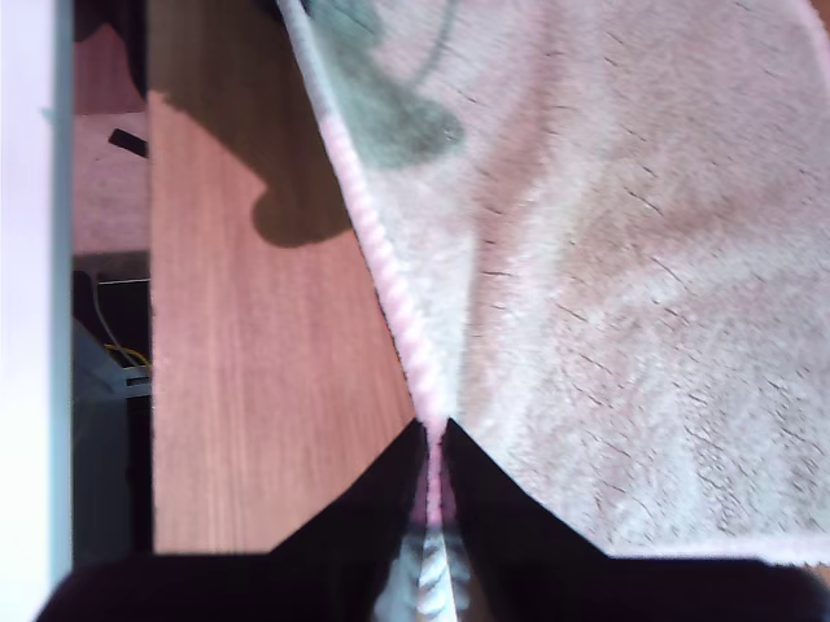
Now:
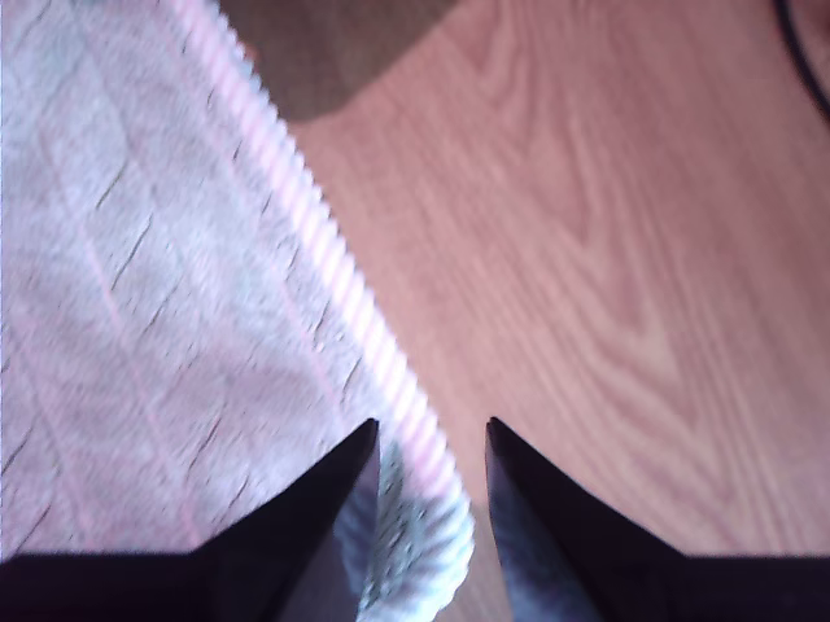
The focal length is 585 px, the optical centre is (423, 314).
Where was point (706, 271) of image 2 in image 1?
out of view
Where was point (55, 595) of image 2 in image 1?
on the gripper
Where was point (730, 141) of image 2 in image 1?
out of view
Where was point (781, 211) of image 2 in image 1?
out of view
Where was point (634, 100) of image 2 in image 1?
out of view
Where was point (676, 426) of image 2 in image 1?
out of view
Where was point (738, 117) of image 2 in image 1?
out of view
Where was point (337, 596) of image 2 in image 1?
on the gripper
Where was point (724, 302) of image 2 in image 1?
out of view
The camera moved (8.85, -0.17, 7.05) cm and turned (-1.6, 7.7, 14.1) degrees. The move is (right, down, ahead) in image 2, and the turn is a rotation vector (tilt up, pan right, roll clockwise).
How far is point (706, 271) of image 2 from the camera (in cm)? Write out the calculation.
In image 1: out of view, so can't triangulate
Estimated depth ≈ 21.4 cm
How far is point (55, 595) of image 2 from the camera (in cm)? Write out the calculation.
In image 1: it moves with the camera, so can't triangulate
Estimated depth ≈ 5.3 cm
